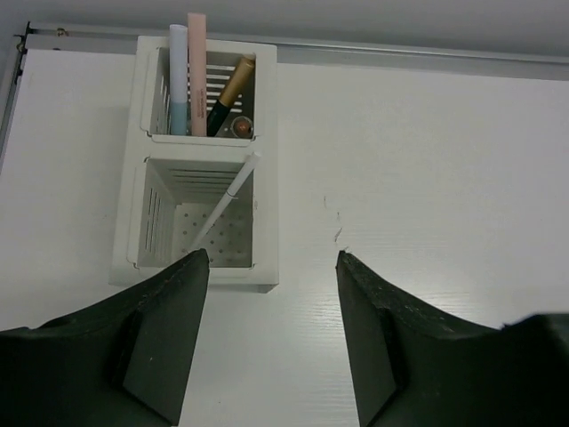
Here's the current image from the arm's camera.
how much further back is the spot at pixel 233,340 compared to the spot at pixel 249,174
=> Roughly 8 centimetres.
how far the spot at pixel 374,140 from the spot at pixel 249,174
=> Roughly 21 centimetres.
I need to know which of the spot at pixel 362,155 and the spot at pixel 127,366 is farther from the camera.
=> The spot at pixel 362,155.
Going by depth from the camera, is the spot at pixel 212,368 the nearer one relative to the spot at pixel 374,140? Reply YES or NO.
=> YES.
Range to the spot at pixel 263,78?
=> Roughly 27 centimetres.
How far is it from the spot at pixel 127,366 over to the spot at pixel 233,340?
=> Roughly 27 centimetres.
